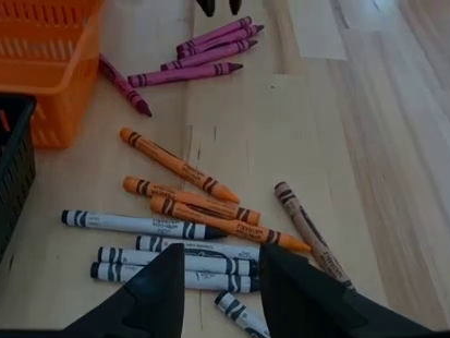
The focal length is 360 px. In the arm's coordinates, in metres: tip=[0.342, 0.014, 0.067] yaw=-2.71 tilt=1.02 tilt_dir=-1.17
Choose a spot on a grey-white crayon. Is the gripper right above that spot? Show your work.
Grey-white crayon: at (232, 306)
Going straight down, the gripper lands at: (204, 332)
Offset right in the image ≈ 0.014 m
Offset up in the image ≈ 0.011 m
Image right, in the arm's axes = (cos(yaw), sin(yaw)) = (cos(-2.71), sin(-2.71)) = (-0.908, -0.418)
Image up, in the arm's axes = (-sin(yaw), cos(yaw)) = (0.418, -0.908)
Move = offset right × image right + offset up × image up = 0.014 × (-0.908, -0.418) + 0.011 × (0.418, -0.908) = (-0.008, -0.016) m
Target = tip + move = (0.342, 0.014) + (-0.008, -0.016) = (0.334, -0.002) m
Distance to move = √((-0.008)² + (-0.016)²) = 0.018 m
Lined up (within 0.02 m)? 0.018 < 0.02, so yes
